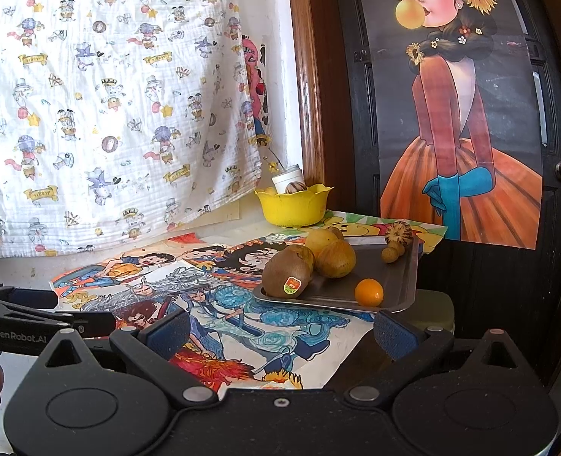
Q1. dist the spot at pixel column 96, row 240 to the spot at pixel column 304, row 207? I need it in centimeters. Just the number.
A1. 49.1

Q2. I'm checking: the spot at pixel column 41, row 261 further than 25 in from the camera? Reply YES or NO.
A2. NO.

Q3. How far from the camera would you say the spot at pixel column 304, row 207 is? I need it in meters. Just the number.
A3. 0.712

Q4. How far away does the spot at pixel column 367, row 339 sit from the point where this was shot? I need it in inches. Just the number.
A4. 9.7

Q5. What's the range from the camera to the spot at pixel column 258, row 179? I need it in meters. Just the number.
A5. 0.821

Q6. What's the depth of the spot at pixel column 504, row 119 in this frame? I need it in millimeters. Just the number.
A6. 645

